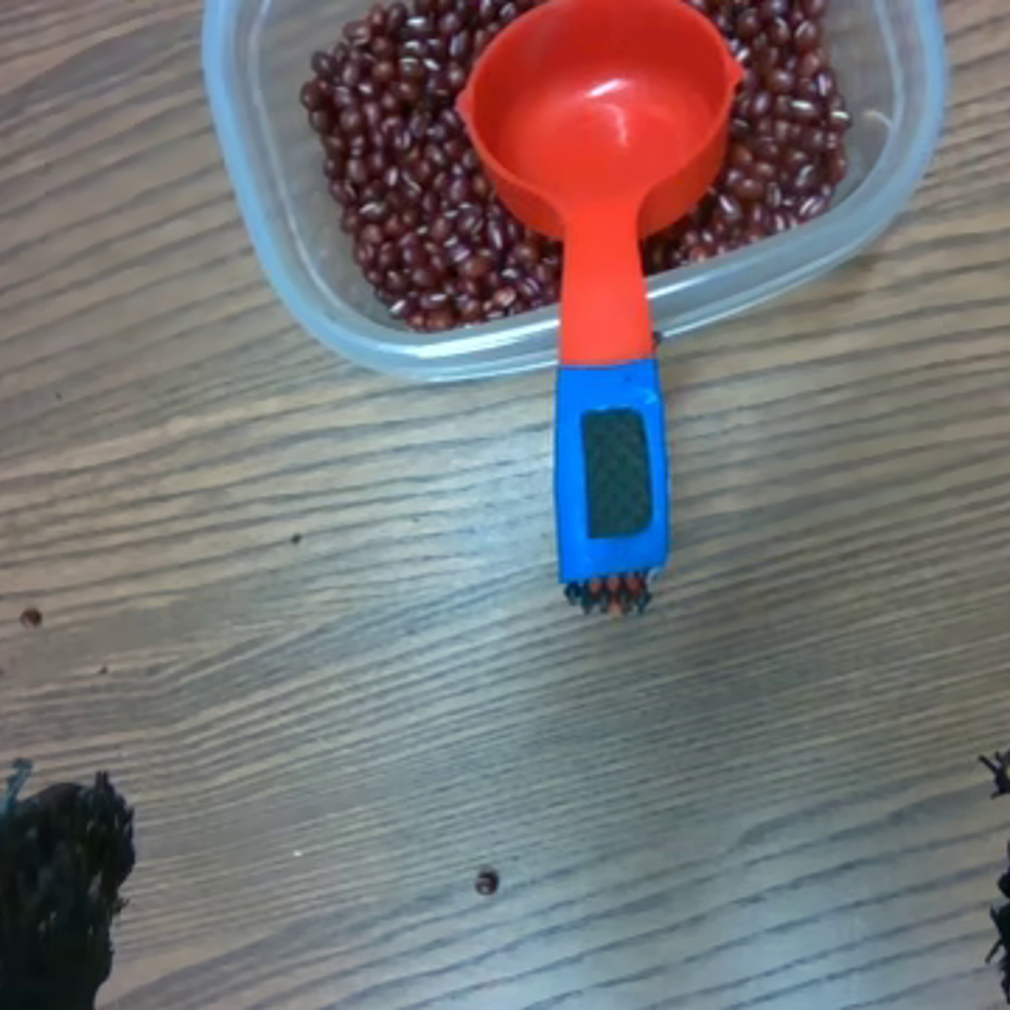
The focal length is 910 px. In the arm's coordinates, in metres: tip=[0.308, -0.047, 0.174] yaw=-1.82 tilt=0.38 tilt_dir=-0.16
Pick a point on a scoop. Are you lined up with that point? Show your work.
Scoop: pixel (607, 74)
Where the gripper would land: (604, 586)
Error right in the picture ≈ 0.001 m
Error up in the picture ≈ 0.139 m
Picture right, in the arm's axes = (cos(yaw), sin(yaw)) = (cos(-1.82), sin(-1.82)) = (-0.247, -0.969)
Picture up, in the arm's axes = (-sin(yaw), cos(yaw)) = (0.969, -0.247)
Move = error right × picture right + error up × picture up = 0.001 × (-0.247, -0.969) + 0.139 × (0.969, -0.247) = (0.134, -0.035) m
Target = tip + move = (0.308, -0.047) + (0.134, -0.035) = (0.442, -0.082) m
Length of the move = √(0.134² + (-0.035)²) = 0.138 m
Lined up (within 0.02 m)? 0.138 ≥ 0.02, so no
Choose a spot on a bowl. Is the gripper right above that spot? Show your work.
Bowl: pixel (896, 88)
Where the gripper would land: (604, 586)
Error right in the picture ≈ 0.066 m
Error up in the picture ≈ 0.122 m
Picture right, in the arm's axes = (cos(yaw), sin(yaw)) = (cos(-1.82), sin(-1.82)) = (-0.247, -0.969)
Picture up, in the arm's axes = (-sin(yaw), cos(yaw)) = (0.969, -0.247)
Move = error right × picture right + error up × picture up = 0.066 × (-0.247, -0.969) + 0.122 × (0.969, -0.247) = (0.102, -0.094) m
Target = tip + move = (0.308, -0.047) + (0.102, -0.094) = (0.410, -0.141) m
Length of the move = √(0.102² + (-0.094)²) = 0.139 m
Lined up (within 0.02 m)? 0.139 ≥ 0.02, so no
